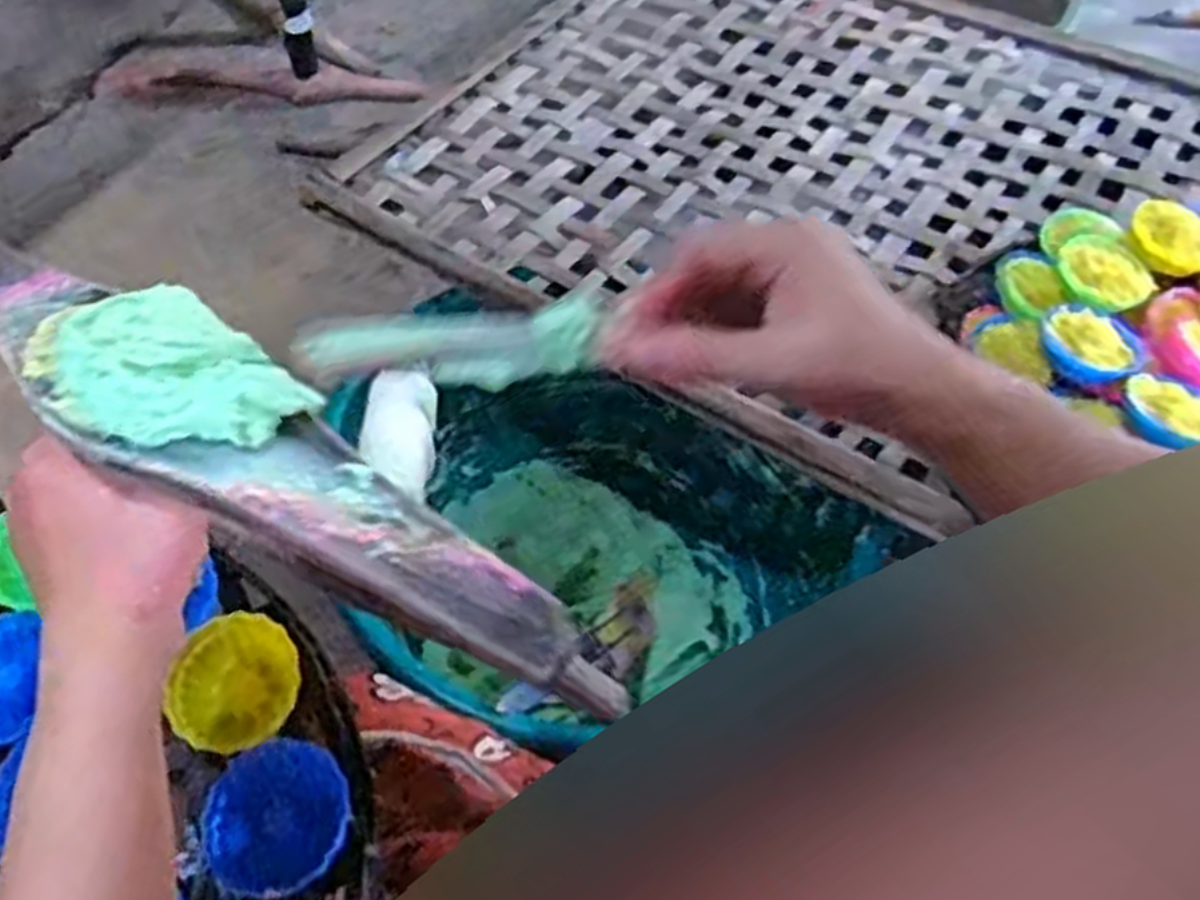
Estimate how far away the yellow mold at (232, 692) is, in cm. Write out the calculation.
Opposite edges: (232, 612), (232, 755)
Real size ~ 6.7 cm
Size in pixels = 755 - 612 = 143 px
Focal length ~ 1060 px
Depth = focal length * real size / size in pixels = 1060 * 6.7 / 143 = 49.7 cm
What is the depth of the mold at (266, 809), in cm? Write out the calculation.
Opposite edges: (275, 739), (275, 899)
Real size ~ 7.0 cm
Size in pixels = 899 - 739 = 160 px
Depth = focal length * real size / size in pixels = 1060 * 7.0 / 160 = 46.4 cm
